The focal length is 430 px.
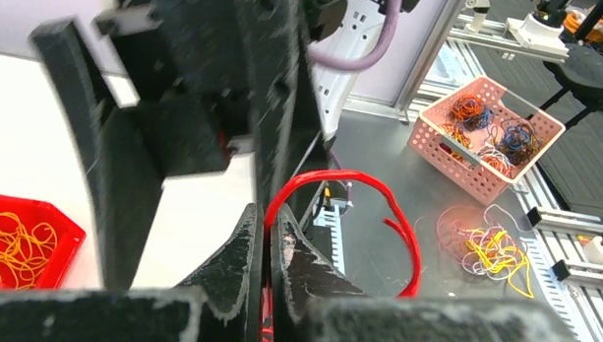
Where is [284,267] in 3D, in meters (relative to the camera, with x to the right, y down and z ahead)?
(-0.004, 0.020, 0.087)

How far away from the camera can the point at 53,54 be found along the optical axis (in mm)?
170

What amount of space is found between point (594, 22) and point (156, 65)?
4066 millimetres

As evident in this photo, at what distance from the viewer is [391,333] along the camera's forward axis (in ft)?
0.106

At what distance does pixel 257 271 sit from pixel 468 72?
120.2 centimetres

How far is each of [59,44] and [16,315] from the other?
0.170 meters

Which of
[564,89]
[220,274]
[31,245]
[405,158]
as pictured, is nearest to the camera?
[220,274]

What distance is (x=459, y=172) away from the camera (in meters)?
0.818

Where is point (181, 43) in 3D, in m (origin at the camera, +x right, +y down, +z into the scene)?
(-0.053, -0.056, 0.181)

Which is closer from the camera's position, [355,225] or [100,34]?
[100,34]

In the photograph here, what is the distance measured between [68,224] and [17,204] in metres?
0.064

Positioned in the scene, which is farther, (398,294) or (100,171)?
(398,294)

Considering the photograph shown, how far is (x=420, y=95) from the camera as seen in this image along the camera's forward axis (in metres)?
1.032

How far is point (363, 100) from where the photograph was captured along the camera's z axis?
37.76 inches

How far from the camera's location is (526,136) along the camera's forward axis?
0.893m

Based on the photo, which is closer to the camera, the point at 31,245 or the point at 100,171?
the point at 100,171

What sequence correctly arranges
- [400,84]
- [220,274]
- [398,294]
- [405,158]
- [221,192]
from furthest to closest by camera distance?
[400,84], [405,158], [221,192], [398,294], [220,274]

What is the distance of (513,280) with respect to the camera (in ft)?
2.333

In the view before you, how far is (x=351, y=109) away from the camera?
3.041 ft

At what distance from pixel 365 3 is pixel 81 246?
1.574 feet

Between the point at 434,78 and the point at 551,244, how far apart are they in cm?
49.1

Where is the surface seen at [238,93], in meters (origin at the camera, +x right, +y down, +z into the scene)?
(-0.031, -0.038, 0.205)

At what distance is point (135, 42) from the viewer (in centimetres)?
19.3
